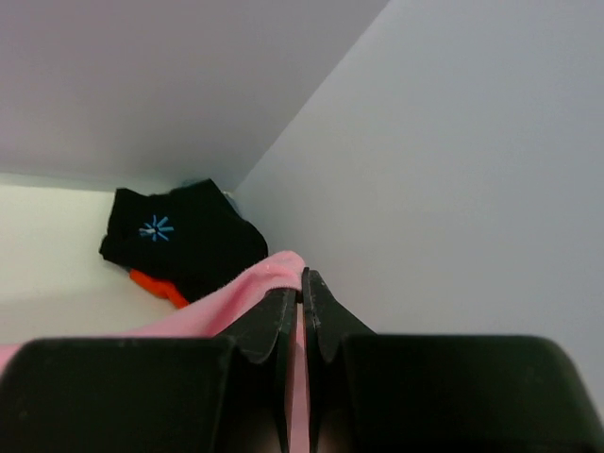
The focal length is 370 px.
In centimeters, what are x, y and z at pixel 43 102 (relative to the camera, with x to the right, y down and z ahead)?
(-32.0, -15.4, 46.1)

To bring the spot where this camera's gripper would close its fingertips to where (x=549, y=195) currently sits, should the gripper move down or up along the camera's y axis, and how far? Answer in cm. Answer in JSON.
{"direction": "up", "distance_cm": 4.7}

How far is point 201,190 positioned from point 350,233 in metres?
0.27

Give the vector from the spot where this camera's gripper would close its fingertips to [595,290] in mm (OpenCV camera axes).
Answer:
(244, 33, 153)

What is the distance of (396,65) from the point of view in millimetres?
465

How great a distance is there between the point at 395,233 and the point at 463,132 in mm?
138

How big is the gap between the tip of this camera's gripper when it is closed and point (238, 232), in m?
0.49

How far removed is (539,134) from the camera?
0.34 m

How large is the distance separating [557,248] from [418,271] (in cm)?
14.3

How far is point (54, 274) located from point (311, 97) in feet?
1.51

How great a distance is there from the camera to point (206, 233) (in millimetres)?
573

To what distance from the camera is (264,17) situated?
44.0 cm

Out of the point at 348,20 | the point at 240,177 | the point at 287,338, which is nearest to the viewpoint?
the point at 287,338

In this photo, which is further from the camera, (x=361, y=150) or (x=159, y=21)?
(x=361, y=150)

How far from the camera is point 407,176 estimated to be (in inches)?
17.64

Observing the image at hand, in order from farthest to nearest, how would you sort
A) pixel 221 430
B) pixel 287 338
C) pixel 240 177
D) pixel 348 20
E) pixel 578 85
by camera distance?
pixel 240 177 > pixel 348 20 > pixel 578 85 > pixel 287 338 > pixel 221 430

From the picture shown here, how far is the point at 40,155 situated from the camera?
0.54 m

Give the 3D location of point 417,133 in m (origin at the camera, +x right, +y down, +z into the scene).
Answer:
(0.140, -0.108, 0.438)

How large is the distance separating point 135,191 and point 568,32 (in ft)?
2.08

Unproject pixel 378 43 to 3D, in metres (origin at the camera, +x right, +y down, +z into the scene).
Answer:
(0.106, -0.239, 0.487)

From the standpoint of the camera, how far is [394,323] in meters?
0.45

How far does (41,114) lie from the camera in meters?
0.48

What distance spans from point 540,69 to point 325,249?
33.9 centimetres

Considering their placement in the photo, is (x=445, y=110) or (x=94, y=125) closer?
(x=445, y=110)

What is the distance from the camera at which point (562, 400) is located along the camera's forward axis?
3.0cm

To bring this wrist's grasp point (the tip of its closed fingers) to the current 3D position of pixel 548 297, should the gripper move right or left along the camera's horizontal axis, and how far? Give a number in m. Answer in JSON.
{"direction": "right", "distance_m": 0.222}

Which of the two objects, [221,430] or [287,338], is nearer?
[221,430]
